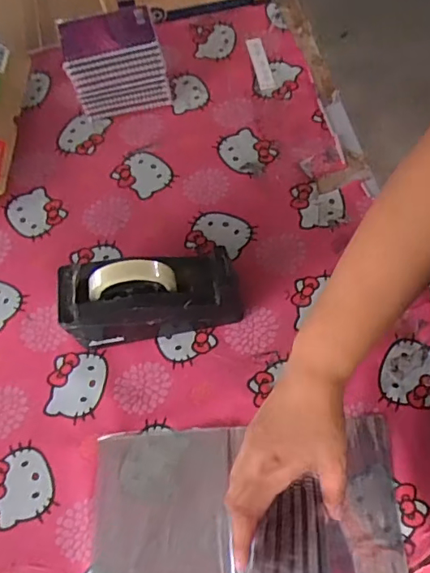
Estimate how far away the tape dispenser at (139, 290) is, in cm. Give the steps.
Endpoints: (58, 310), (239, 288)
True size ~ 21.7 cm
Size in pixels = sqrt((239 - 58)**2 + (310 - 288)**2) = 182 px
Focal length ~ 500 px
Distance from the camera = focal length * true size / size in pixels = 500 * 21.7 / 182 = 59.6 cm
